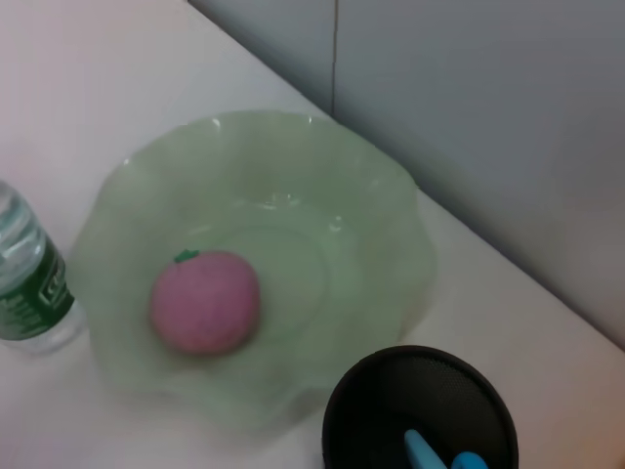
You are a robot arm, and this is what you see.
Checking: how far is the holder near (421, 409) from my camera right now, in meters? around 0.287 meters
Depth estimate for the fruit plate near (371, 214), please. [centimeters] around 40.2 centimeters
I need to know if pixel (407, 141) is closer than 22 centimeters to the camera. nope
